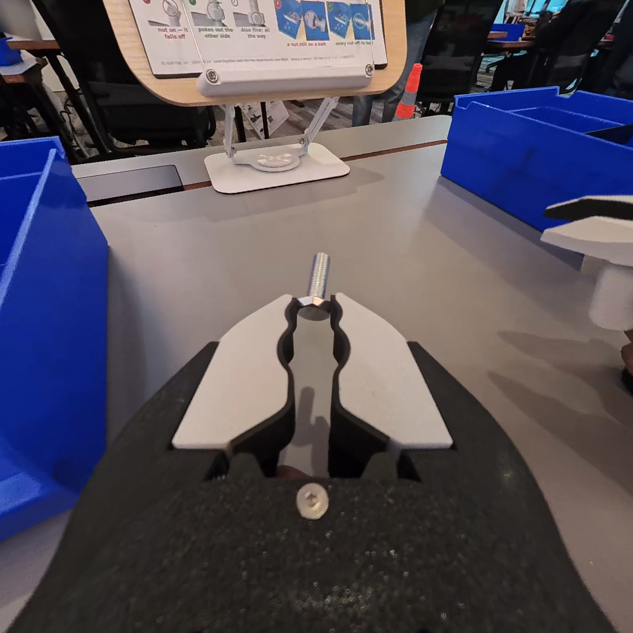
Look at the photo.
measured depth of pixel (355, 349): 9.1 centimetres.
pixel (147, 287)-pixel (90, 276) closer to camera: Pixel (90, 276).
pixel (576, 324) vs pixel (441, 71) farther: Pixel (441, 71).
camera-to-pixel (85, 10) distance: 100.9 centimetres.
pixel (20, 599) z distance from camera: 12.3 centimetres.
